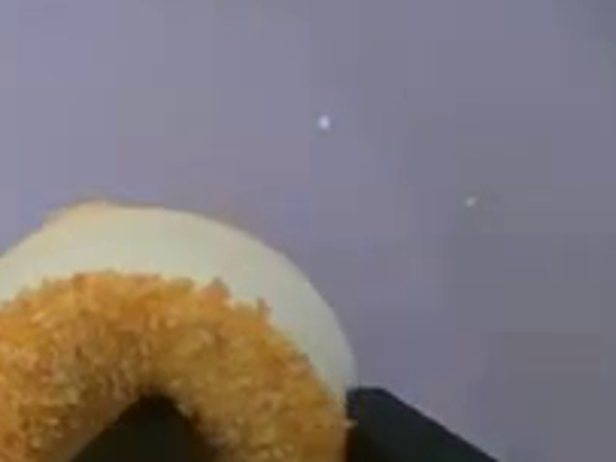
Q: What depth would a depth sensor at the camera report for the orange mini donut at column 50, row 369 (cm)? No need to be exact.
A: 10
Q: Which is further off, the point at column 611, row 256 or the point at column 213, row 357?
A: point at column 611, row 256
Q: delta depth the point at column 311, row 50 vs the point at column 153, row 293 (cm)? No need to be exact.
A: 5
